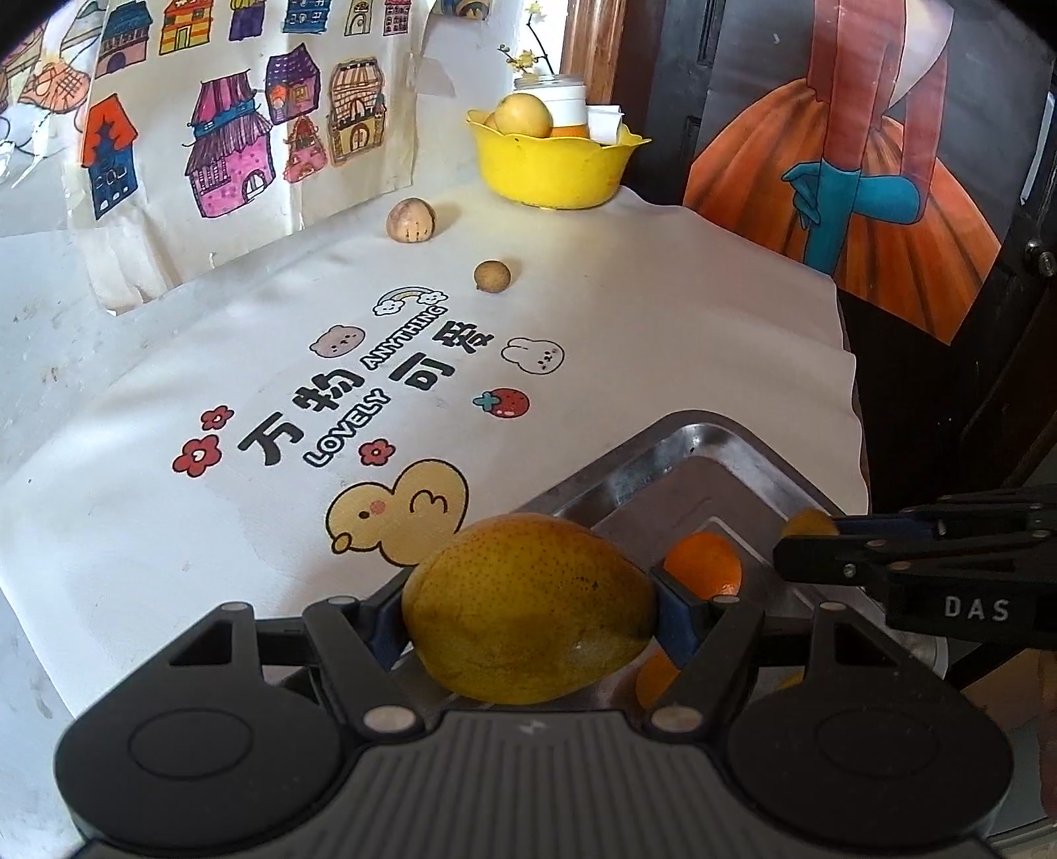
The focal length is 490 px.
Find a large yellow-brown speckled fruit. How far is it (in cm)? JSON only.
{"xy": [526, 610], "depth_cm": 10.2}
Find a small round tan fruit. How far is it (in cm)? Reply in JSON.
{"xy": [413, 219], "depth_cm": 40.3}
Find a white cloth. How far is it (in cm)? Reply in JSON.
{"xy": [666, 314], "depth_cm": 37.6}
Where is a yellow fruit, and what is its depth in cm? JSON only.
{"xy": [519, 114], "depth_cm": 40.0}
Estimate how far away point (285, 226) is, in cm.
34.2
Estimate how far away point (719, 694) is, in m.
0.07
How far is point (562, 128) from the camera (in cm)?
44.6
